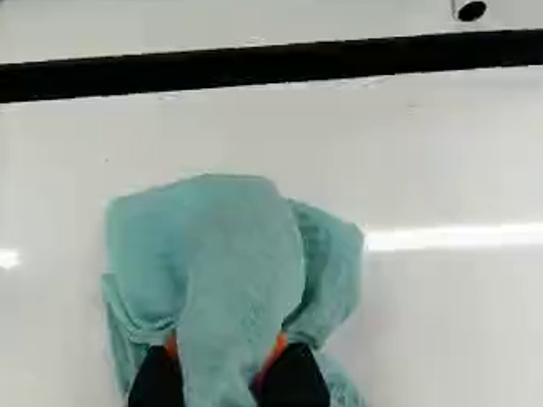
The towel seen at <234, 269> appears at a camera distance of 13.1 centimeters.
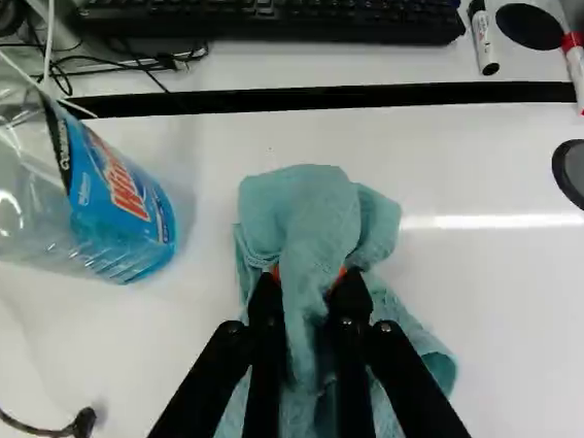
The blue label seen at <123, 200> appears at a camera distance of 16.2 centimeters.
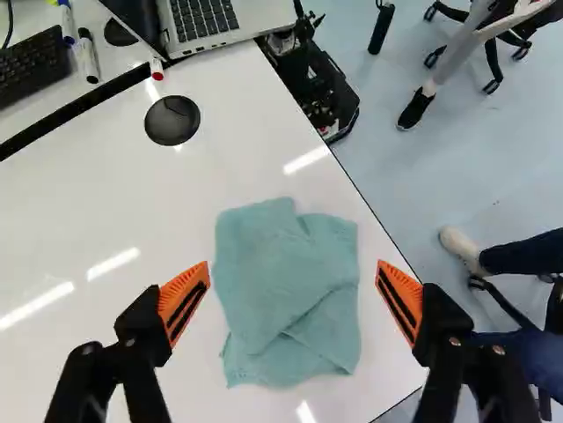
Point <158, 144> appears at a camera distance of 33.0 centimeters.
